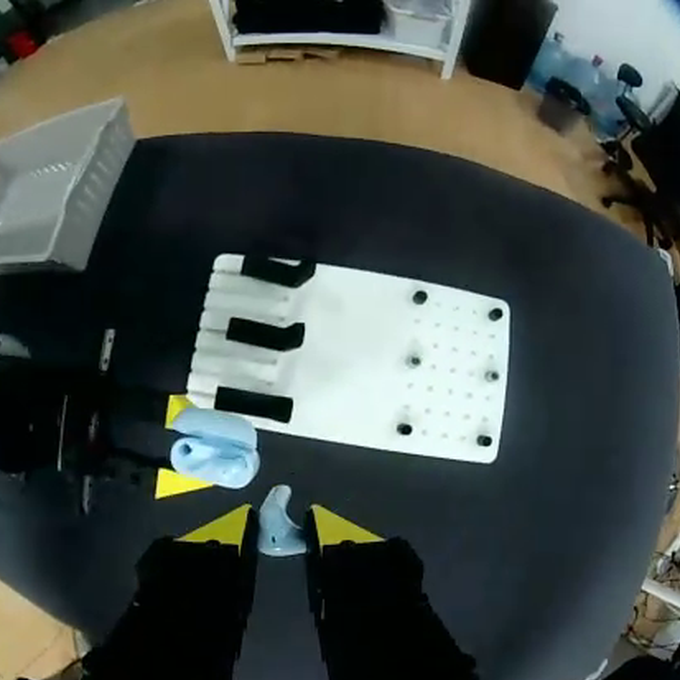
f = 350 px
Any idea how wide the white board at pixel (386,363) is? 6.2 inches
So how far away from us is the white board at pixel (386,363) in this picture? 11.8 inches
